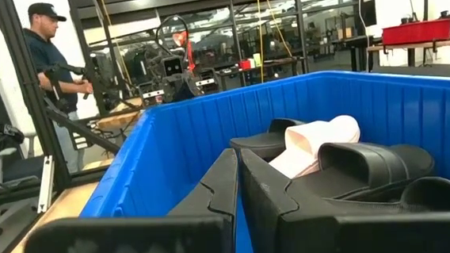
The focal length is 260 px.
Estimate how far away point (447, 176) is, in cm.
33.5
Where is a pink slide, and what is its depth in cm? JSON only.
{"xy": [295, 162], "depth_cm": 45.1}
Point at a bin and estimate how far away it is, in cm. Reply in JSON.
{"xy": [410, 109], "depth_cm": 37.8}
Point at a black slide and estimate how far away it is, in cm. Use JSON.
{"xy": [265, 143], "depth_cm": 53.6}
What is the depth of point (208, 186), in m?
0.071
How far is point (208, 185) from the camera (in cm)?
7.2
